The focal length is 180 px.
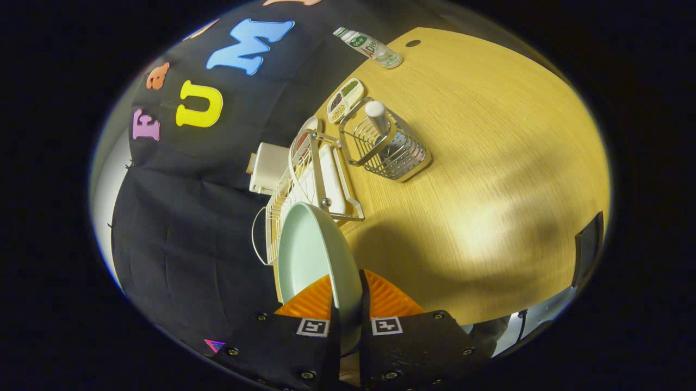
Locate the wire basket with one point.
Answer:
[388,146]

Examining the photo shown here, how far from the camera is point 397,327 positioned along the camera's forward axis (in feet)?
0.198

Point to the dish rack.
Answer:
(312, 173)

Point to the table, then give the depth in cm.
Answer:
(489, 163), 15.7 cm

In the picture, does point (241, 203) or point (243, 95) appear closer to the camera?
point (243, 95)

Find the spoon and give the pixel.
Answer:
[377, 117]

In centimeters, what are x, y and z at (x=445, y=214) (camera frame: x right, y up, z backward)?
(11.1, -1.6, -19.6)

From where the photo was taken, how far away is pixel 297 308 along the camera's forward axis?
0.276 feet

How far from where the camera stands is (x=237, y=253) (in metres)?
0.819

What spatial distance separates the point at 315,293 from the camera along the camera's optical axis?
10.2 centimetres

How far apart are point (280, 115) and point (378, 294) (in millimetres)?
874

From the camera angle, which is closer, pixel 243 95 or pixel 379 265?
pixel 379 265

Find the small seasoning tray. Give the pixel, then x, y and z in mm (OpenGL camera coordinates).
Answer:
(346, 99), at (-22, 341, -430)

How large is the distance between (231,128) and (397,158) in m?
0.867

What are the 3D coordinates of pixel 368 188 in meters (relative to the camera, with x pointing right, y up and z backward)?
(0.027, 0.029, -0.323)

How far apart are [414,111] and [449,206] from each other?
20.2 centimetres

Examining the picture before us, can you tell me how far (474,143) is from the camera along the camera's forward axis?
174 millimetres

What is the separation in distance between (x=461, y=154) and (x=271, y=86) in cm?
77.9

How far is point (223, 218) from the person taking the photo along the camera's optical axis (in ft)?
2.810

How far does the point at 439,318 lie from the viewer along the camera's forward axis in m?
0.063

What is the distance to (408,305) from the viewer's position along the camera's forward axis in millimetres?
85

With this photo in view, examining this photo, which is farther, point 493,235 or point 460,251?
point 460,251
